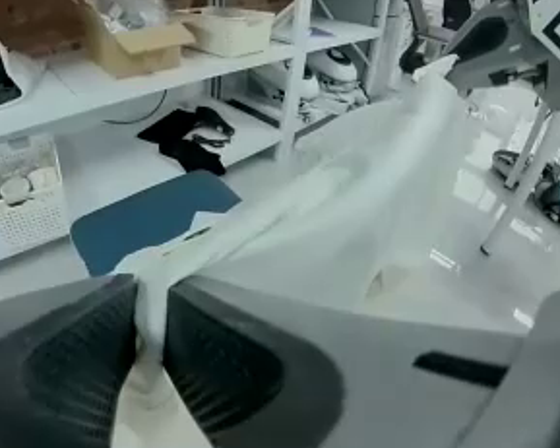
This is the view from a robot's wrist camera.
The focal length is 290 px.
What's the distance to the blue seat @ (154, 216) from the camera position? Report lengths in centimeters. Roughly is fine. Somewhere near 61 centimeters.
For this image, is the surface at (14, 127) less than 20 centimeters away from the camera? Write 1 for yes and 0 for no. 0
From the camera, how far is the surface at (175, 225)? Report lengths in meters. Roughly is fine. About 0.61 meters.
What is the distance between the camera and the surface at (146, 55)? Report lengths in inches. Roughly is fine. Roughly 26 inches.
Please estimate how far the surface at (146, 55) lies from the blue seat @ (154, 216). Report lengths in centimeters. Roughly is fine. approx 48 centimeters
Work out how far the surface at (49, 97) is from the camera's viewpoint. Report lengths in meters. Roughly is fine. I'd say 0.53 meters.
